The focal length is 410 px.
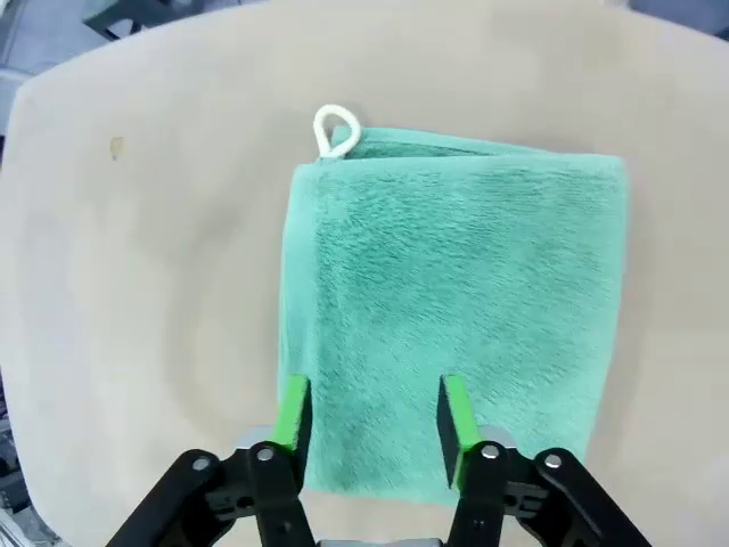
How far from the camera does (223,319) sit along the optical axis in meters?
0.258

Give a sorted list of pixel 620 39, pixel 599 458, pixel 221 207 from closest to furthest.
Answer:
pixel 620 39 → pixel 599 458 → pixel 221 207

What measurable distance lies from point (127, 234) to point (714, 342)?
400 millimetres

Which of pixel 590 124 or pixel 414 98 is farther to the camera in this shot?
pixel 414 98

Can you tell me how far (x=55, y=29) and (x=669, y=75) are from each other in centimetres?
267.6

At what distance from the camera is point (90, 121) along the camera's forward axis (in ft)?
0.930

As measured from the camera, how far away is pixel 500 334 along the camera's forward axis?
192mm

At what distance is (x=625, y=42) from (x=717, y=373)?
194 millimetres

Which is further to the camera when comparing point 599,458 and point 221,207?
point 221,207

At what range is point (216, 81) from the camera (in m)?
0.241

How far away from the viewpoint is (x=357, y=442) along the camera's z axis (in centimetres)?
21.2

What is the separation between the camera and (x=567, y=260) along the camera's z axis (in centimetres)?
17.8

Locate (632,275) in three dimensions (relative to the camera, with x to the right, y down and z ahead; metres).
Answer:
(0.139, -0.004, 0.184)

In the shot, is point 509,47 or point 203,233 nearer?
point 509,47

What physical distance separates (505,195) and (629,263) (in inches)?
3.07

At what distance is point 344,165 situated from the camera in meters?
0.207

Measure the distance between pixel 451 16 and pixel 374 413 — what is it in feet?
0.731

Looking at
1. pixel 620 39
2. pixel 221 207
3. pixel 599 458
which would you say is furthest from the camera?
pixel 221 207

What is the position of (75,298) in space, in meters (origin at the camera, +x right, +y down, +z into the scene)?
(-0.261, 0.014, 0.308)

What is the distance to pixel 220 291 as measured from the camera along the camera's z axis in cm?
25.6

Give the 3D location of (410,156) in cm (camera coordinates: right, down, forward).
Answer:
(2.4, -6.6, 20.9)

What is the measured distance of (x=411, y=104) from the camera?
0.208m

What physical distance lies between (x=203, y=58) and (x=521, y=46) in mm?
207
